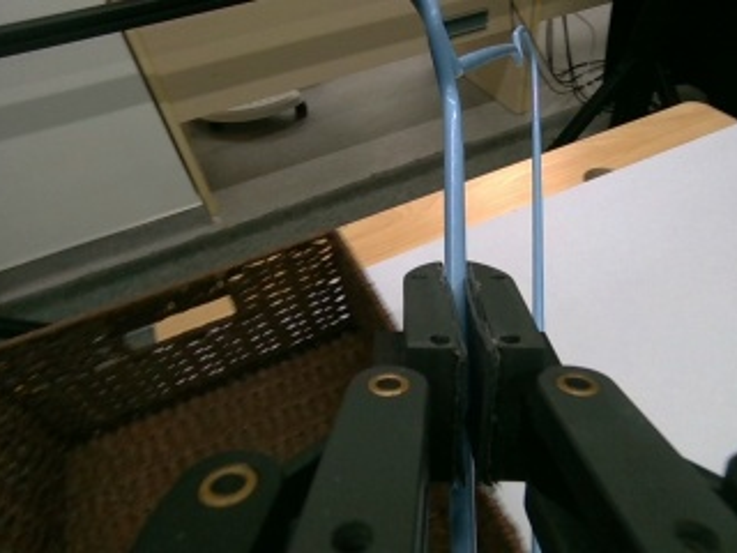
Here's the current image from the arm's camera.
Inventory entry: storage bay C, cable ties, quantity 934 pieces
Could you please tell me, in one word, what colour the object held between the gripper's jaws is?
Blue
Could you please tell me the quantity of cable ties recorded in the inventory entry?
The recorded quantity of cable ties is 934 pieces.
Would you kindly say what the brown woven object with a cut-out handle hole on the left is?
It is a wicker basket.
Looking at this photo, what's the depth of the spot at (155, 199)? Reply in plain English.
I'd estimate 145.8 cm.
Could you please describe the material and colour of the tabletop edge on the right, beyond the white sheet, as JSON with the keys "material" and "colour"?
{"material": "wood", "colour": "light brown"}
